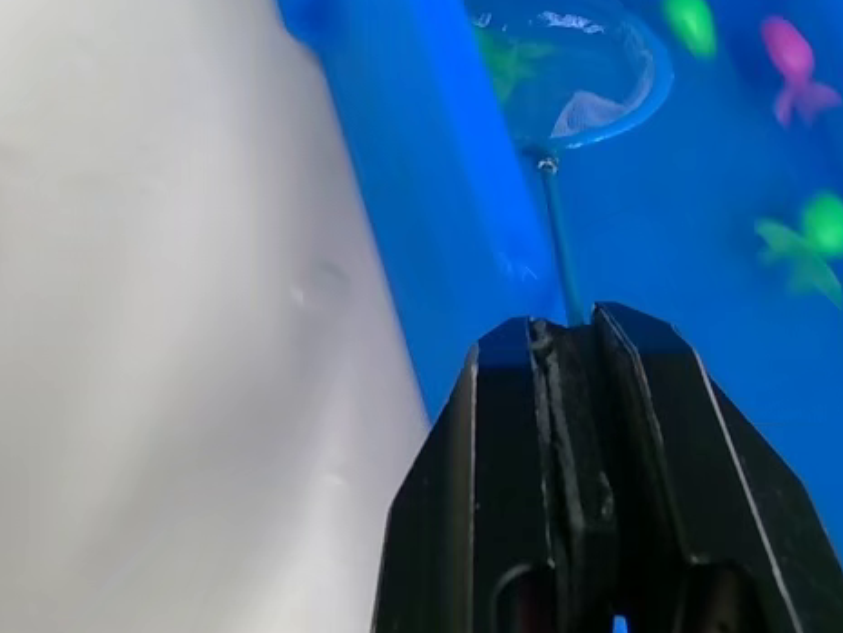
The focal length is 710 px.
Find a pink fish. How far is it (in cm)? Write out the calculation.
Position in the image: (789, 53)
Endpoints: (762, 29), (814, 118)
Span in pixels = sqrt((814 - 762)^2 + (118 - 29)^2) = 103 px
Actual span ≈ 3.8 cm
Distance = focal length * actual span / span in pixels = 710 * 3.8 / 103 = 26.2 cm
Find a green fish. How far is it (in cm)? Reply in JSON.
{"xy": [689, 19], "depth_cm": 22.7}
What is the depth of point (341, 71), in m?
0.180
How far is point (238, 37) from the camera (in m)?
0.184
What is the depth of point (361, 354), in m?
0.176
